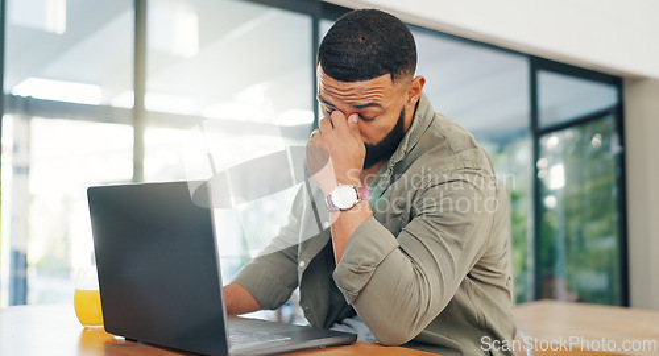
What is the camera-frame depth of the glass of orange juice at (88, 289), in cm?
101.4
